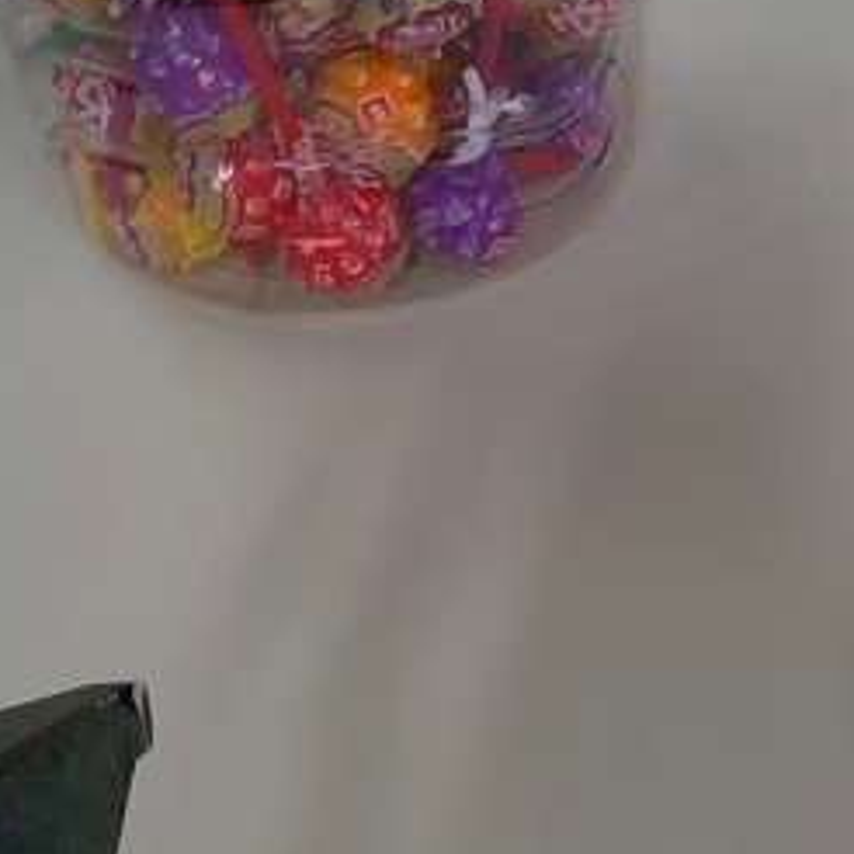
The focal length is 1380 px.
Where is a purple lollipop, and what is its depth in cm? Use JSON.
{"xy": [189, 67], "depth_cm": 24.6}
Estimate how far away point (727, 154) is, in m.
0.319
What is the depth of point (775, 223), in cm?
30.3
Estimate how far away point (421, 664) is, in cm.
23.1
